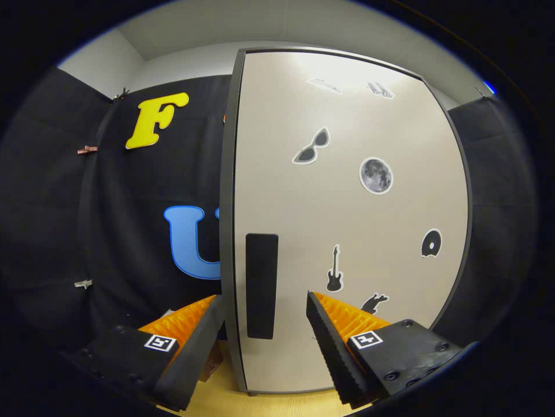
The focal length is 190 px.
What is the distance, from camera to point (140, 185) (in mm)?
557

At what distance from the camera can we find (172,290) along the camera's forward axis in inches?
21.34

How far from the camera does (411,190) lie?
184 mm

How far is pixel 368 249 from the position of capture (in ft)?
0.603

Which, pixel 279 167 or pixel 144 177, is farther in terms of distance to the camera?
pixel 144 177

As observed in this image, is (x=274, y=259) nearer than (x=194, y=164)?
Yes

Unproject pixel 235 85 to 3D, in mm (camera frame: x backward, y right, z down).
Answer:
(-197, -52, -189)

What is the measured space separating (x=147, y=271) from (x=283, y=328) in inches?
23.55

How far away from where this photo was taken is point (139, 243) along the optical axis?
0.537m

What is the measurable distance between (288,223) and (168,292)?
2.057 feet

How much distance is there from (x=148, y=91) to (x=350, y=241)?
40.87 inches

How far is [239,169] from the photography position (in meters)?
0.189

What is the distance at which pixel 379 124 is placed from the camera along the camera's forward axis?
0.188 meters

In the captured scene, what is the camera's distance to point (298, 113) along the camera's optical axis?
0.191 metres

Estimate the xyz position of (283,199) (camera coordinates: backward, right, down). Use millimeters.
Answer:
(-187, 6, -10)

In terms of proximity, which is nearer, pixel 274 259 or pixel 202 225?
pixel 274 259

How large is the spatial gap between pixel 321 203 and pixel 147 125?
785 millimetres

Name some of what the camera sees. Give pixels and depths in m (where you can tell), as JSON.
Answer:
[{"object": "light wooden tabletop", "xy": [260, 402]}, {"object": "black vertical handle", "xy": [261, 285], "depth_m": 0.181}]
